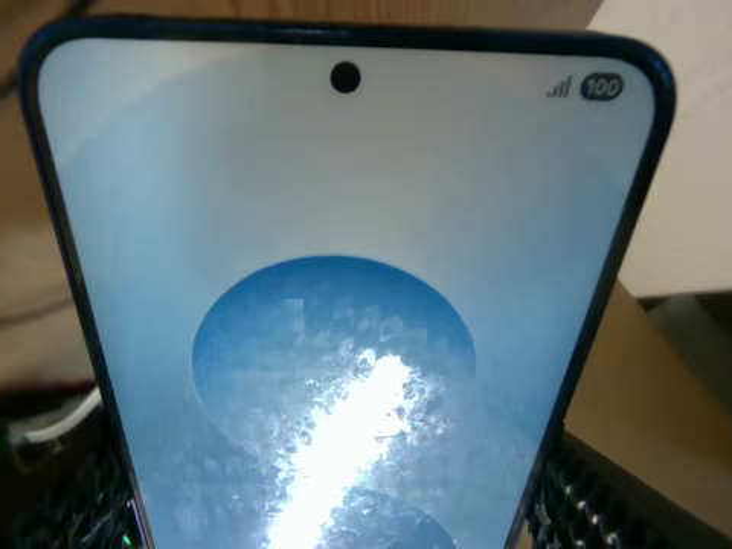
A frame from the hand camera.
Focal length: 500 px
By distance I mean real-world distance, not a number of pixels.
Measured point to point, the spot at pixel x=546, y=139 and the spot at pixel x=269, y=455 are 2.6 inches apart.
Seen from the camera, the spot at pixel x=299, y=266 lies at a depth of 2.7 inches.
Between the spot at pixel x=546, y=139 and the spot at pixel x=269, y=455, the lens is nearest to the spot at pixel x=546, y=139.
Of the spot at pixel x=6, y=459 and the spot at pixel x=444, y=343, the shallower in depth is the spot at pixel x=444, y=343.
From the lens, the spot at pixel x=443, y=429 is about 3.3 inches away.
The camera sees the spot at pixel x=252, y=348 at a depth of 2.9 inches.
distance from the spot at pixel x=6, y=459 to the spot at pixel x=444, y=343 is roughly 20.9 inches
